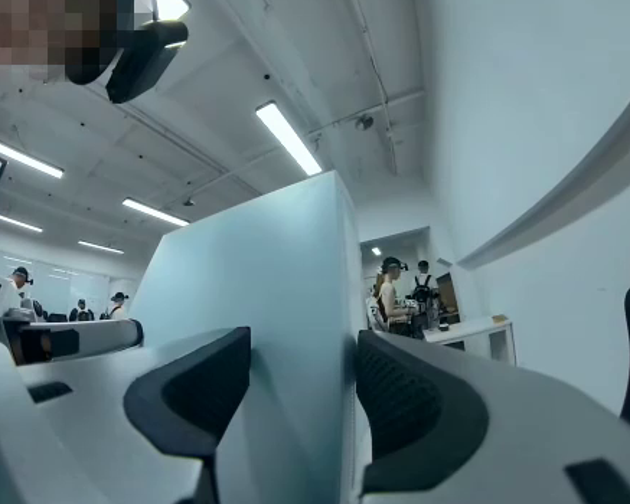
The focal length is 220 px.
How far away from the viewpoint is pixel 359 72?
1.763 m

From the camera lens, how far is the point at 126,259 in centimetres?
532.9

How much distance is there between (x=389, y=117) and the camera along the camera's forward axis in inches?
84.58

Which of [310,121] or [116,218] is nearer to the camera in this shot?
[310,121]

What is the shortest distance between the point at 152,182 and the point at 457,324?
205.77 inches

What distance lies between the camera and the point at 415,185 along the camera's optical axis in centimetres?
324.3

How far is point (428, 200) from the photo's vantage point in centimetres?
311.4

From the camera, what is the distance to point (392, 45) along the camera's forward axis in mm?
1325

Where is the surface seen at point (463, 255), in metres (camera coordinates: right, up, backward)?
(1.744, -0.075, -2.310)

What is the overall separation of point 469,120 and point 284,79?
5.221 feet

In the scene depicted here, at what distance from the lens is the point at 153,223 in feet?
16.403

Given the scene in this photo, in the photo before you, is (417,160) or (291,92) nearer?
(291,92)

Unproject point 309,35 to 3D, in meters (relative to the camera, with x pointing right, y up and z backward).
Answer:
(-0.022, 1.864, -1.346)

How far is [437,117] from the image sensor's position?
173.2 cm

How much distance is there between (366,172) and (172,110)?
302.4 centimetres

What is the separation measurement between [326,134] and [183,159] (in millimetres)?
2313

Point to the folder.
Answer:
(267, 313)

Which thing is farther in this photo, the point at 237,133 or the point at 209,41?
the point at 237,133
